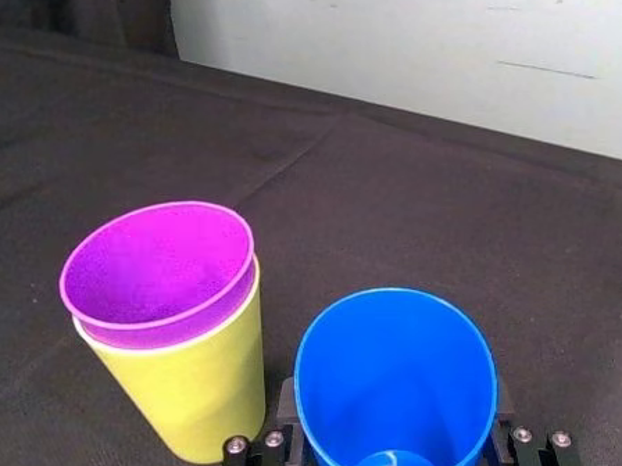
Prompt: What's the distance from my viewpoint to the spot at pixel (153,430)?
Response: 244 millimeters

Prompt: distance from camera to the blue cup @ (396,395)?
Response: 191 millimeters

Prompt: Tell which is farther away: the spot at pixel (345,321) or the spot at pixel (168,180).
Response: The spot at pixel (168,180)

Prompt: How far is the spot at pixel (454,190) from me, looking through this camera?
Response: 365 millimeters

Prompt: Identify whichever of the spot at pixel (86,178) and the spot at pixel (168,404) lies farther from the camera.
Response: The spot at pixel (86,178)

Prompt: Along the viewing direction, how far away is the spot at pixel (381,298)?
Response: 174 millimeters

